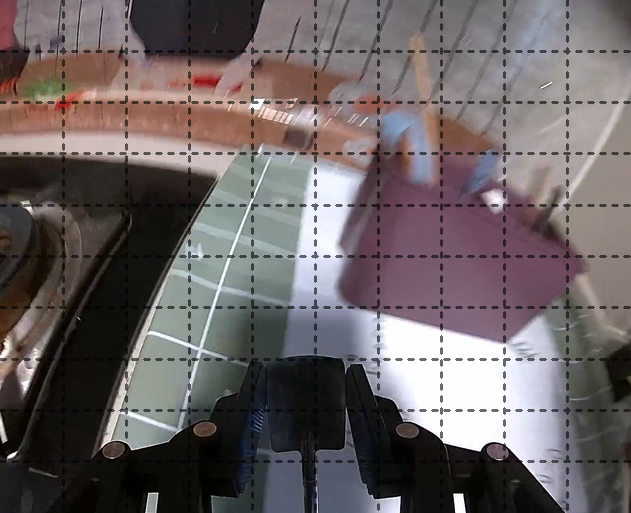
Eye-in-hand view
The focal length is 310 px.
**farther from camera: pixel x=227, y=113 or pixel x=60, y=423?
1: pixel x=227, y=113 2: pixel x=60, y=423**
1

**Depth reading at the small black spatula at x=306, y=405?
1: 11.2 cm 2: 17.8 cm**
1

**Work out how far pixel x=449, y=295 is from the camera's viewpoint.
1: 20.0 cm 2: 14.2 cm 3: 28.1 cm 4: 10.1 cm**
1

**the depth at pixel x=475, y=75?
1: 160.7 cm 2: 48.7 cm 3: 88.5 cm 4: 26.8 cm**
4

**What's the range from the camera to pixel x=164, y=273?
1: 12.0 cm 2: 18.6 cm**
2

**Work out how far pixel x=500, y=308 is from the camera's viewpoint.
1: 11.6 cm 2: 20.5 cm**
2

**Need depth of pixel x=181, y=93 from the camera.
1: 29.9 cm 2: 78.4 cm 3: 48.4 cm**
1

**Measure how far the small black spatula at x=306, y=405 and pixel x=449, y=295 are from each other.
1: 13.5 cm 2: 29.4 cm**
1

